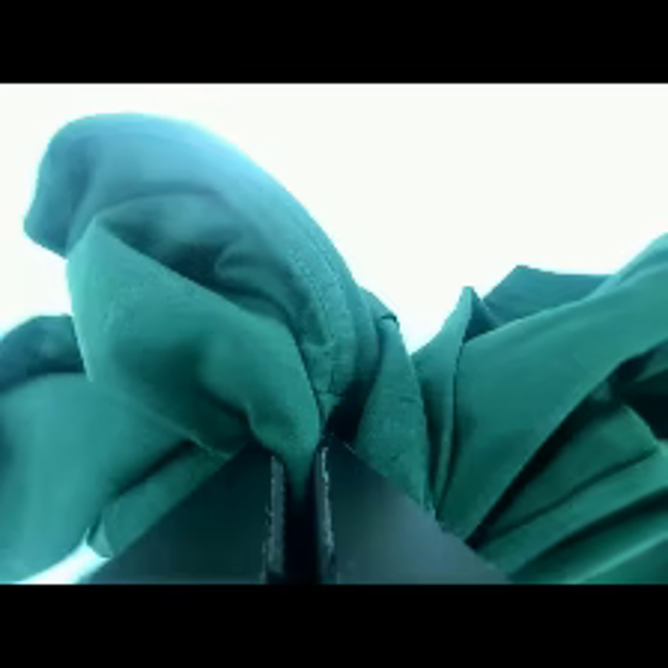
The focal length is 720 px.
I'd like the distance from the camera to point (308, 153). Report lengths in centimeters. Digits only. 73.0
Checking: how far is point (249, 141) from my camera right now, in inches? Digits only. 27.7
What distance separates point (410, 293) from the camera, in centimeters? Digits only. 71.5
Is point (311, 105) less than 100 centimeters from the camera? yes
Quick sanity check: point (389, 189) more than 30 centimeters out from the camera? yes
